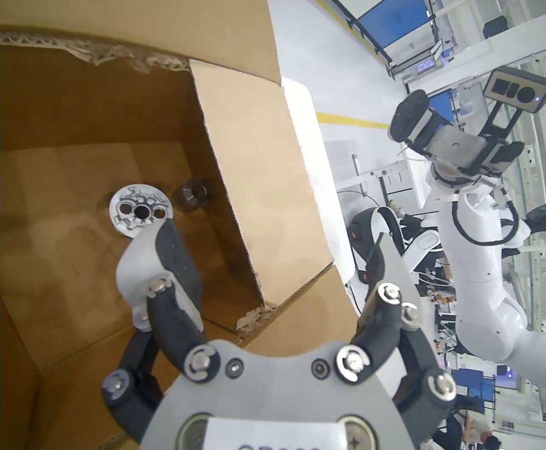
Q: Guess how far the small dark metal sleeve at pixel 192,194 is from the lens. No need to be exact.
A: 26 cm.
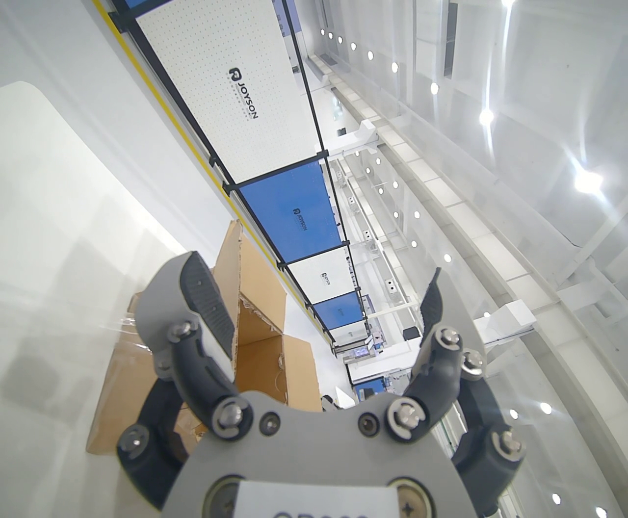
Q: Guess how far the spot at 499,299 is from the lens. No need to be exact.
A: 476 cm.
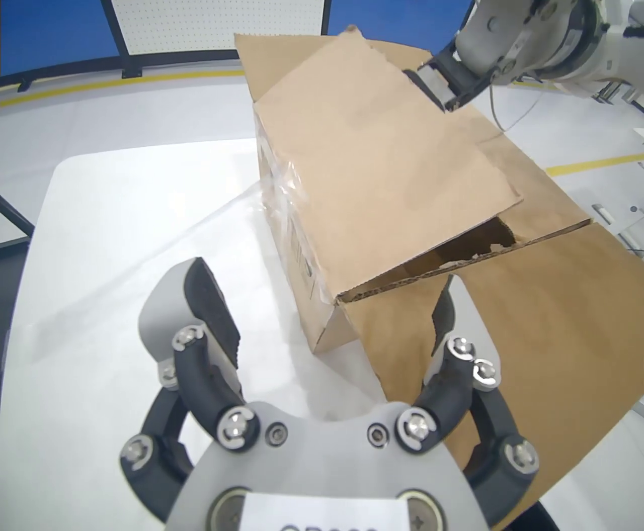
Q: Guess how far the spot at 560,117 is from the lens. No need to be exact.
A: 252 cm.
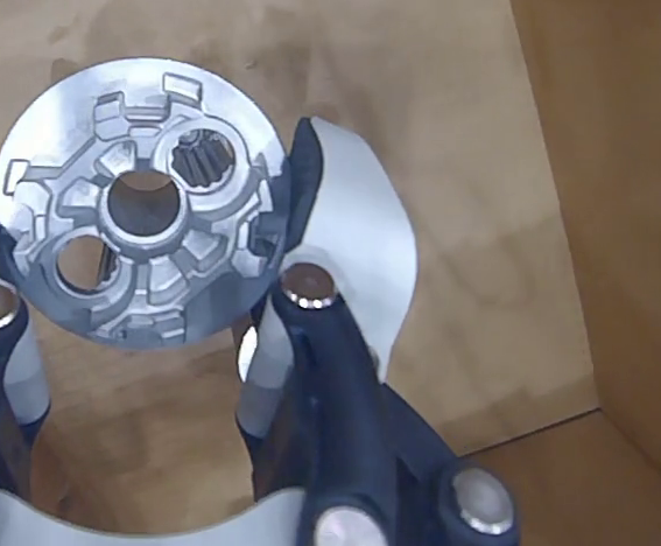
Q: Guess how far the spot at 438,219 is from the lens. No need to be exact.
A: 22 cm.
